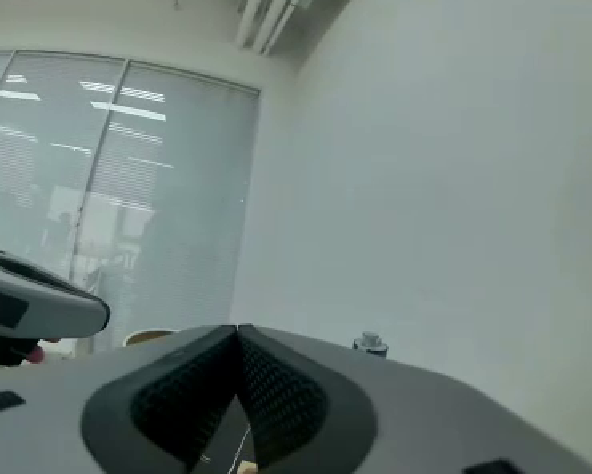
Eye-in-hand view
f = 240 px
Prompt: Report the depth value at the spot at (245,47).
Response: 1.61 m

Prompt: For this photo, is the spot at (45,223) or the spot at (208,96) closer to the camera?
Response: the spot at (45,223)

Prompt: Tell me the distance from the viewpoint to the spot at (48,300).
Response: 0.09 m

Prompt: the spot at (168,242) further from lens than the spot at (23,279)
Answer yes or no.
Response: yes

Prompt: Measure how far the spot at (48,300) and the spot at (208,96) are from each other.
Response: 1.86 m

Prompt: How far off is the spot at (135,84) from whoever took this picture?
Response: 1.28 m

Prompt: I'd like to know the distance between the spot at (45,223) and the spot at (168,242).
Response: 0.87 m

